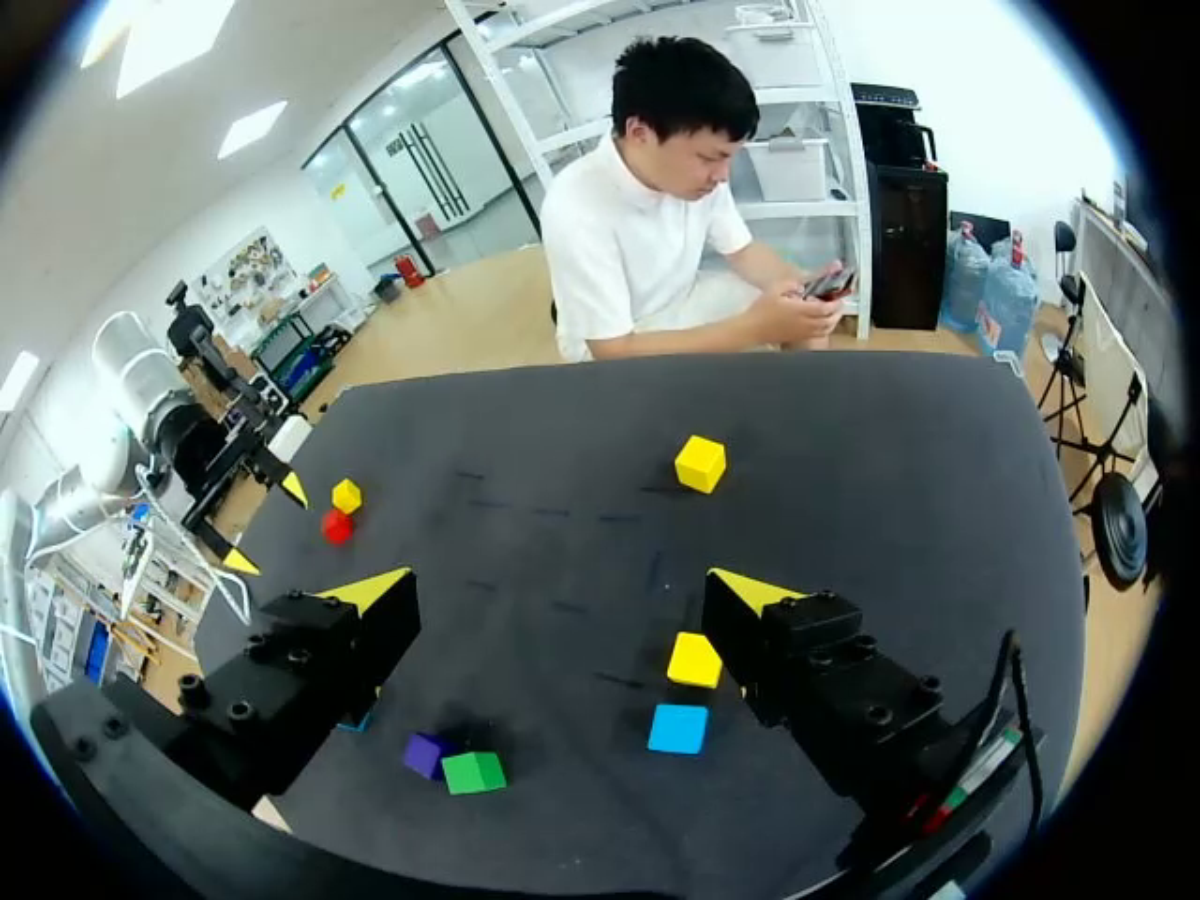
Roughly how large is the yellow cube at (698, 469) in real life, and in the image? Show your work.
Actual size ≈ 3.9 cm
Edges: (692, 486), (710, 441)
Size in pixels = √((710 − 692)² + (486 − 441)²) = 48 px
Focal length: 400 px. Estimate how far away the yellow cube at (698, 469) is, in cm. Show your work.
Distance from the camera = focal length × actual size ÷ size in pixels = 400 × 3.9 ÷ 48 = 32.5 cm
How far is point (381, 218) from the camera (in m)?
3.810
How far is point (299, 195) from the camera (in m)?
3.410
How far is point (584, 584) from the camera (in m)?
0.294
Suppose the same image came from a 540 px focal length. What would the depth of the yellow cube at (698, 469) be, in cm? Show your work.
Distance from the camera = focal length × actual size ÷ size in pixels = 540 × 3.9 ÷ 48 = 43.9 cm
